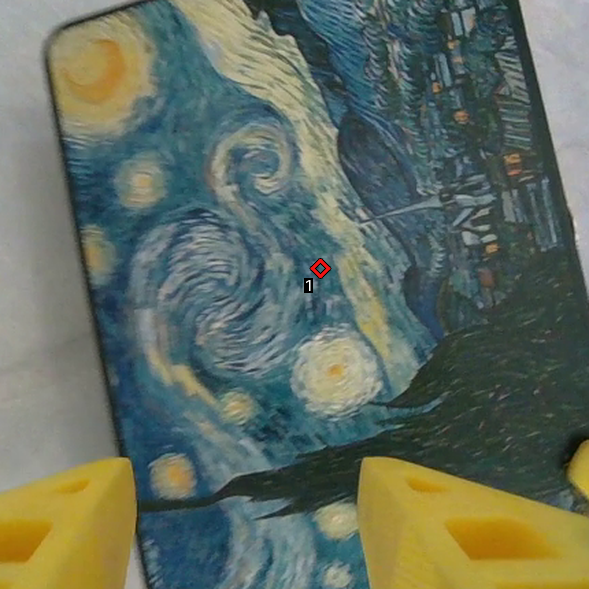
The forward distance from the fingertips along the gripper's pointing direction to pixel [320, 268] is 110 millimetres.
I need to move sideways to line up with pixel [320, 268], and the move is 27 millimetres to the right.
